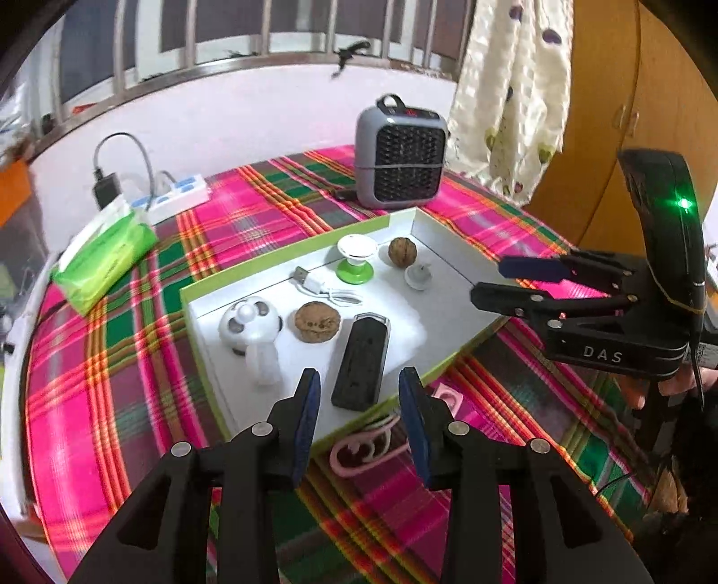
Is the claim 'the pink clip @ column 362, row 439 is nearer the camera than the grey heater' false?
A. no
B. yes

A

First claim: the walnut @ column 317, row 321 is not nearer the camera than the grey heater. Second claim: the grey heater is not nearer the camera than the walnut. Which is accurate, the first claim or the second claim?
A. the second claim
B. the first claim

A

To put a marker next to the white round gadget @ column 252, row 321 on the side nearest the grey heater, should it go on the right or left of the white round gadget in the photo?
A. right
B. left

A

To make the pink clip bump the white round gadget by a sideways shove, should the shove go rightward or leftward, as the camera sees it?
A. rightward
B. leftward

B

